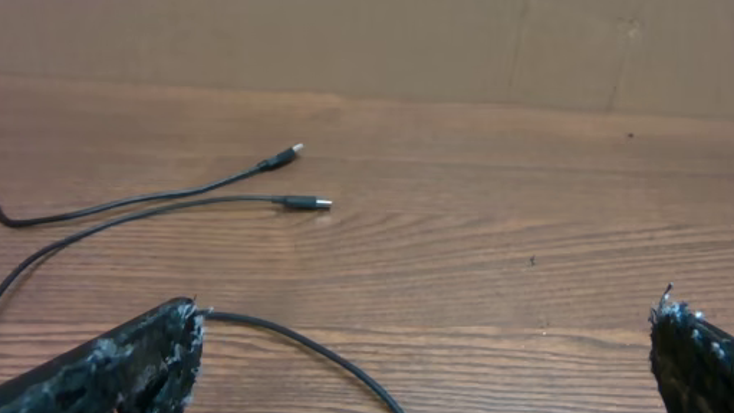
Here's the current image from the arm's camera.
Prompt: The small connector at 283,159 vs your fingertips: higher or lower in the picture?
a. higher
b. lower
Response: a

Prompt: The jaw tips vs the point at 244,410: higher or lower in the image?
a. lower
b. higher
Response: b

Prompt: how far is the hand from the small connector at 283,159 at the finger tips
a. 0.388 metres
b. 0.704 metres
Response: a

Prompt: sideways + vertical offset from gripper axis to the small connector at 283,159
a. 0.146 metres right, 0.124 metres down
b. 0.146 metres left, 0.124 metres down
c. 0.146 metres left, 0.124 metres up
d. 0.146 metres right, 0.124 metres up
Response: b

